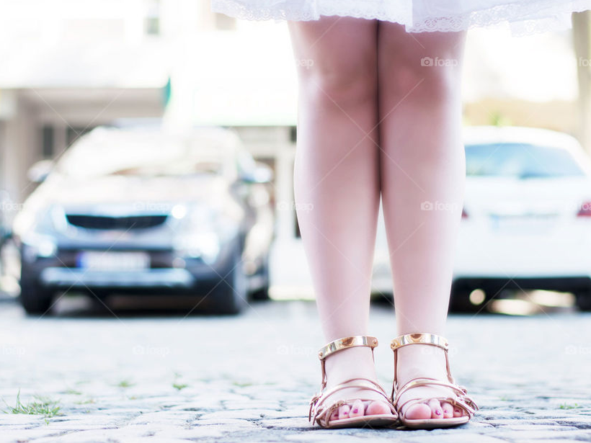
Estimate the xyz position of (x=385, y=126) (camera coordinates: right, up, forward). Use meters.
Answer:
(0.22, 0.23, 2.08)

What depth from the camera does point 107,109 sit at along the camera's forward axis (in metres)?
18.1

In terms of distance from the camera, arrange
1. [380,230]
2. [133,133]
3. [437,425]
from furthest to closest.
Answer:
[133,133]
[380,230]
[437,425]

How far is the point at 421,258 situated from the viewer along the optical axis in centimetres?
202

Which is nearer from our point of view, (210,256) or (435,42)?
(435,42)

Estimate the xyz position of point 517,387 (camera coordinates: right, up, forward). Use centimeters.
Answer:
(68, -51, 266)

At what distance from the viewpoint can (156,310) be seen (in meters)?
7.41

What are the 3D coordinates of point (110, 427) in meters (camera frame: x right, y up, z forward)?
(-0.40, -0.45, 1.85)

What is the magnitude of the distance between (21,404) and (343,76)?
1.18 metres

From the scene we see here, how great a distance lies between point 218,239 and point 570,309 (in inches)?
132

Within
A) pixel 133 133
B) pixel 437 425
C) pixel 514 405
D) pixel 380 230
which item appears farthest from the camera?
pixel 133 133

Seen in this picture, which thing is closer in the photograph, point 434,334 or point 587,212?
point 434,334

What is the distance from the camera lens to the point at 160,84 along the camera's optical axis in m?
16.1

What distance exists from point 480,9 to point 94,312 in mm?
5675

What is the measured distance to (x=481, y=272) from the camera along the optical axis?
665 cm

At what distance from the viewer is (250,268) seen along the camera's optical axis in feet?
23.5

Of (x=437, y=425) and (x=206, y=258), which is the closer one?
(x=437, y=425)

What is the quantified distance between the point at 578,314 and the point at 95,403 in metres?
5.44

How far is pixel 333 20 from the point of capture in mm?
1995

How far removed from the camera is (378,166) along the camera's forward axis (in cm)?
209

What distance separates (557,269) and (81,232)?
3631 millimetres

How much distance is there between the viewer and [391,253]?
2069 mm

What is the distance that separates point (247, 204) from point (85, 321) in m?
1.81
